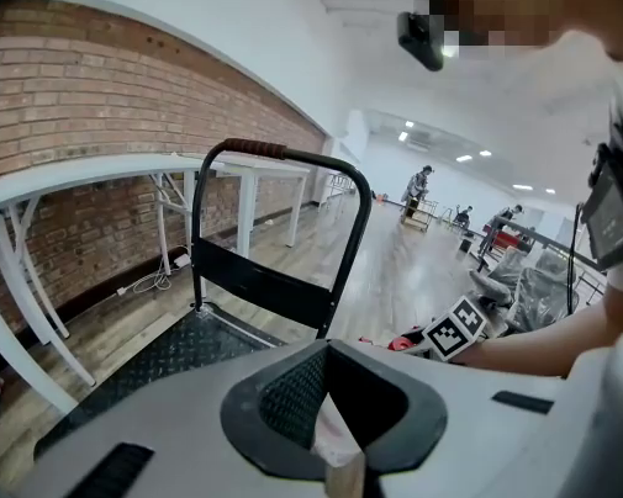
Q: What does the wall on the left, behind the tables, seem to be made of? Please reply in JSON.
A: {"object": "left wall", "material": "brick"}
Q: Quick one: depth of the cart handle seen at (284, 155), in metres?
A: 0.42
Q: What's the distance to pixel (454, 178) from the camera position, in metres?
A: 4.00
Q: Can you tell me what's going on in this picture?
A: A wide-angle view of a bright room shows a black platform cart beside white tables along a wall, with someone's arm close by on the right and a few people farther back.
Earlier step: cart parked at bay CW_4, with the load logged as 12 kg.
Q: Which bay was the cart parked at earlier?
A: CW_4
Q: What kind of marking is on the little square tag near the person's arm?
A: A black-and-white square code pattern
Q: Pixel (432, 197) is how far from the camera, in metres?
A: 4.38
